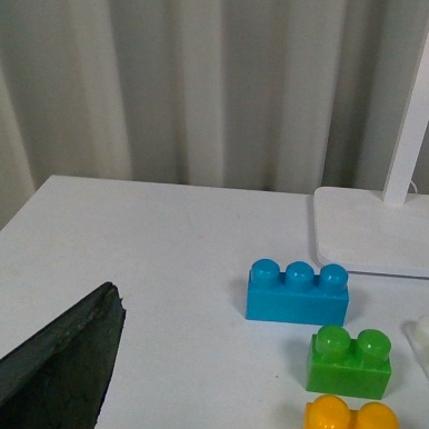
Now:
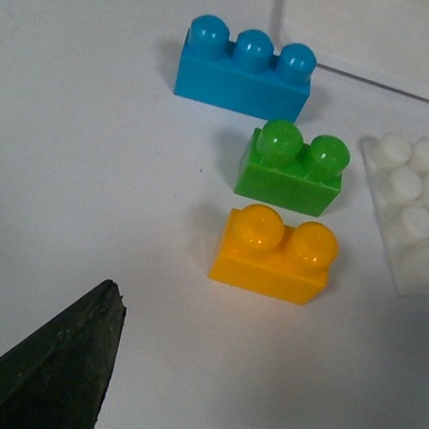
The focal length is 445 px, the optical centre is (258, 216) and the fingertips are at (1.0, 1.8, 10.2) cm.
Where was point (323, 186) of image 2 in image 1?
[377, 371]
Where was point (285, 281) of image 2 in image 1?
out of view
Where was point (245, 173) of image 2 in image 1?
[311, 372]
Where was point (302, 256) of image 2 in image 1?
out of view
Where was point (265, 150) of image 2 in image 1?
[323, 350]
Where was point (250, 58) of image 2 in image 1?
[298, 282]
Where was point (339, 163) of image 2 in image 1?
[383, 350]
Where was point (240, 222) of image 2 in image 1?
[314, 413]
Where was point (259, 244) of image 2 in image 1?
out of view
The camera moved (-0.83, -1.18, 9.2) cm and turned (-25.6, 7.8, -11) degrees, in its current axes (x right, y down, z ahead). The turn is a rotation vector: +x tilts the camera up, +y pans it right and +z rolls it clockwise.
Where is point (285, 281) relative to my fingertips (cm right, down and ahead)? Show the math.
In image 1: out of view, so can't triangulate
Estimated depth: about 25.3 cm
Right of the camera = (x - centre x) * depth / focal length = (285 - 258) * 25.3 / 445 = 1.5 cm
Down from the camera = (y - centre y) * depth / focal length = (281 - 216) * 25.3 / 445 = 3.7 cm
Offset = (right, down, depth) - fingertips = (1.5, 3.7, 25.3) - (1.0, 1.8, 10.2) = (0.5, 1.9, 15.1) cm
Between the fingers? no
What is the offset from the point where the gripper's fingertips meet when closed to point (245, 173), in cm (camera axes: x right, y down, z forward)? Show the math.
In image 1: (311, 372)
Lens distortion: small
With the camera's turn undone = (311, 372) rotated by (25.6, -7.8, 11) degrees = (238, 169)
Shift in x = 238 - 245 = -7 px, too small to triangulate
Estimated depth: about 28.5 cm
Right of the camera = (x - centre x) * depth / focal length = (245 - 258) * 28.5 / 445 = -0.8 cm
Down from the camera = (y - centre y) * depth / focal length = (173 - 216) * 28.5 / 445 = -2.8 cm
Offset = (right, down, depth) - fingertips = (-0.8, -2.8, 28.5) - (1.0, 1.8, 10.2) = (-1.8, -4.6, 18.3) cm
Between the fingers? no
